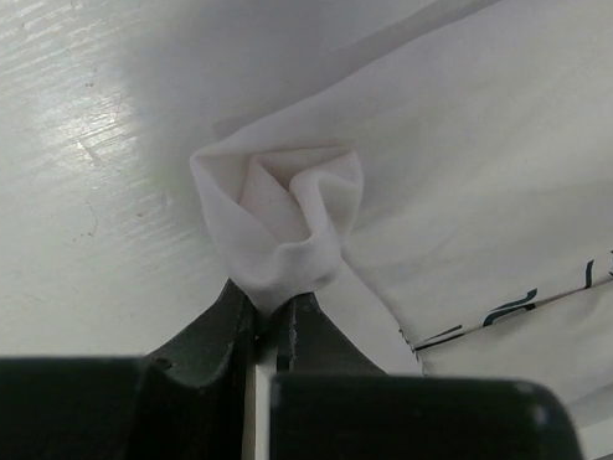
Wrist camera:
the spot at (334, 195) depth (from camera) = 139mm
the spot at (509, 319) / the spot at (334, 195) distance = 113mm
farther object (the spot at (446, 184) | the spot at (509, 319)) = the spot at (509, 319)
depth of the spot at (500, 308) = 200mm
